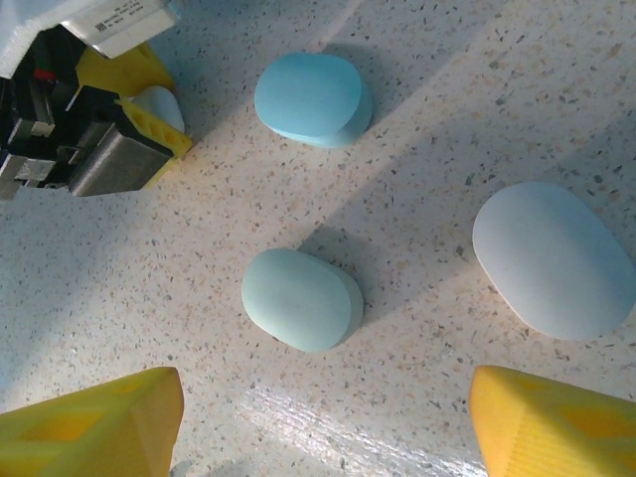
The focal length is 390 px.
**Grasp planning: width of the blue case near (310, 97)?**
About 0.043 meters, judging by the image.

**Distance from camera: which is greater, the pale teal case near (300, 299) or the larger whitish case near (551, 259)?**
That's the pale teal case.

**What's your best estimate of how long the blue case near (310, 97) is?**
Around 0.061 meters, longest side.

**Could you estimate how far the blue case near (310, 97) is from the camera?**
0.181 meters from the camera.

